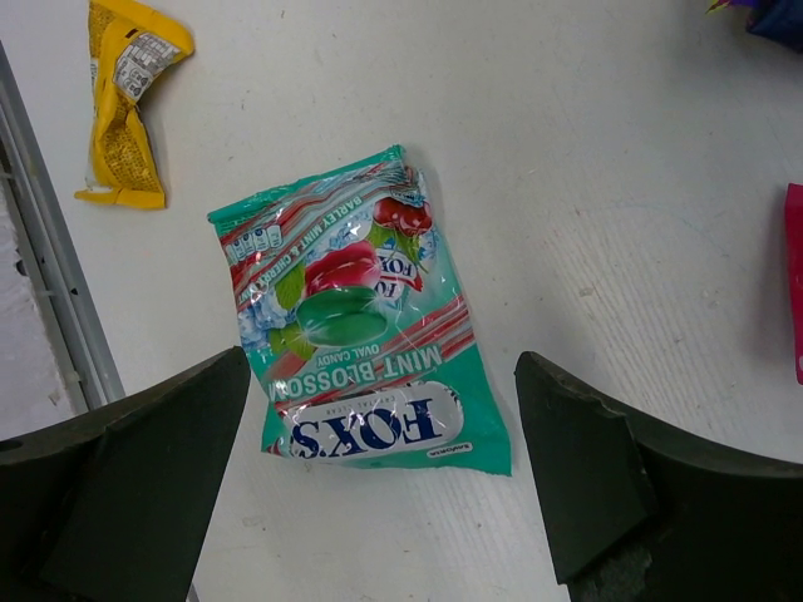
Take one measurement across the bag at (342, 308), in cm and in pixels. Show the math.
Physical size ≈ 16.0 cm
Edges: (301, 180), (393, 465)
Apparent size = √((393 − 301)² + (465 − 180)²) = 299 px
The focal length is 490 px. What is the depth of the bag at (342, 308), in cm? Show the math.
Depth = focal length × physical size / apparent size = 490 × 16.0 / 299 = 26.2 cm
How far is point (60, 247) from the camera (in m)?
0.34
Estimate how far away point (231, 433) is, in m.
0.14
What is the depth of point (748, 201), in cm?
22.1
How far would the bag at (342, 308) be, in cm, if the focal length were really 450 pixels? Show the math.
Depth = focal length × physical size / apparent size = 450 × 16.0 / 299 = 24.1 cm
